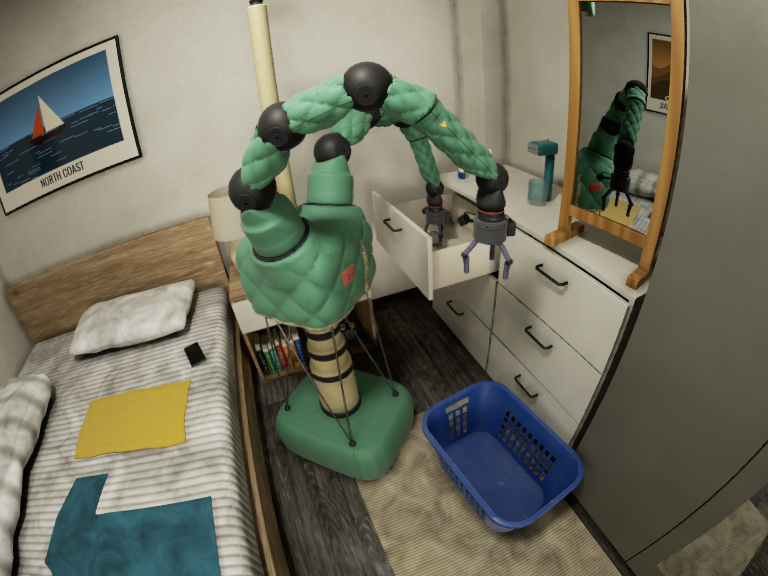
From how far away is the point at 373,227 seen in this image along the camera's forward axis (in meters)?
2.078

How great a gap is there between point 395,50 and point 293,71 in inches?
20.94

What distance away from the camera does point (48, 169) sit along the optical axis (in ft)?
3.945

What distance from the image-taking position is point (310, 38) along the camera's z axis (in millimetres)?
1434

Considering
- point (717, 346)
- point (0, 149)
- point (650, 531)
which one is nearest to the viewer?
point (717, 346)

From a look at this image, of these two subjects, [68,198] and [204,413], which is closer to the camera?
[204,413]

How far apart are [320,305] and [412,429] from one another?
88.4 centimetres

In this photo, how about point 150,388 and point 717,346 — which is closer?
point 717,346

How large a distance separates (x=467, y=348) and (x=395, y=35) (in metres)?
1.659

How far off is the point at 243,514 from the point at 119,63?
187.2 centimetres

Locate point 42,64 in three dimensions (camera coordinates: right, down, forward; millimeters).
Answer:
(-1620, -1060, 949)

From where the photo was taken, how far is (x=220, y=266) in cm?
179.4

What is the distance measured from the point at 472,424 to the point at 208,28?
2136 mm

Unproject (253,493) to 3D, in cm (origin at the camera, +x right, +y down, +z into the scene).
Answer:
(-43.1, 67.9, 102.6)

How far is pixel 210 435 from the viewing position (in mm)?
1018

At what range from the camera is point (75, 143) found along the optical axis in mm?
1217

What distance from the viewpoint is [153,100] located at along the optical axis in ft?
4.294

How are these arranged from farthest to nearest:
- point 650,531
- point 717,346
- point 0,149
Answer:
1. point 0,149
2. point 650,531
3. point 717,346

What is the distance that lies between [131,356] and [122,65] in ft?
4.397

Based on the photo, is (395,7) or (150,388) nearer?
(150,388)

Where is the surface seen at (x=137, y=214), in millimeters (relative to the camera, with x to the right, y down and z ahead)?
(-1248, -372, 1538)

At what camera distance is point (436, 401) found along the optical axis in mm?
1674

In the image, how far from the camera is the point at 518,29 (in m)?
1.376
